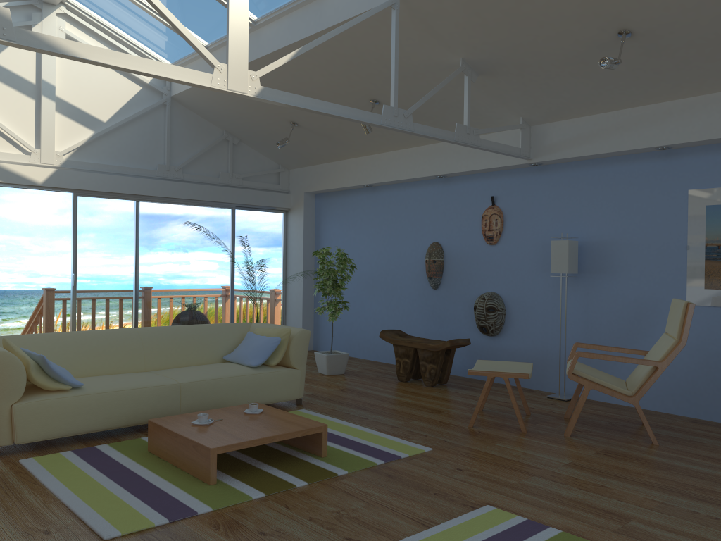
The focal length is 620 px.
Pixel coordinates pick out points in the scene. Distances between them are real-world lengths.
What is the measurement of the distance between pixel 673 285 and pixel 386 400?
261cm

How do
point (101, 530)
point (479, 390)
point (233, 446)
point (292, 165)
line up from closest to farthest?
1. point (101, 530)
2. point (233, 446)
3. point (479, 390)
4. point (292, 165)

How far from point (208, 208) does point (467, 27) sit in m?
4.40

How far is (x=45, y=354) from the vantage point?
4.52 metres

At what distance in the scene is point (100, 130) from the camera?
23.6 feet

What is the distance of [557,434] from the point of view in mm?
4496

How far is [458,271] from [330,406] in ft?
7.77

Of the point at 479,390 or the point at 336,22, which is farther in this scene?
the point at 479,390

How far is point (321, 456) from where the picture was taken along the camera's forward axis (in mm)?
3830

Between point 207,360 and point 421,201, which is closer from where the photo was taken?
point 207,360

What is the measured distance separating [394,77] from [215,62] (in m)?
1.52

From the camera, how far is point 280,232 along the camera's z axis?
8911 mm

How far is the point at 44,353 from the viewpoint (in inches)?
178

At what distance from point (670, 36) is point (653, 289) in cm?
205

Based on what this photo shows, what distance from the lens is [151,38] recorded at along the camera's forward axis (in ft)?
23.4

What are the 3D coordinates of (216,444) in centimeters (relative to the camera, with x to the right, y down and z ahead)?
(-78, 94, 338)

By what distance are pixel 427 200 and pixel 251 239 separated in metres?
2.69

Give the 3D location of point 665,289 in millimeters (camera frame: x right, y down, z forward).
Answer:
(2550, 156, 5229)

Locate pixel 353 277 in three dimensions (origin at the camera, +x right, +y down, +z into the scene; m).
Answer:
(-0.09, 0.09, 8.16)

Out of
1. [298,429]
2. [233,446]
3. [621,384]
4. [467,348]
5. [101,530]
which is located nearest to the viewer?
[101,530]

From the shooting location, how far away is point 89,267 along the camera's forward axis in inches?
280

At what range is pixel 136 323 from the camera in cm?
748

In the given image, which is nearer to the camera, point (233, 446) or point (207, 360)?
point (233, 446)
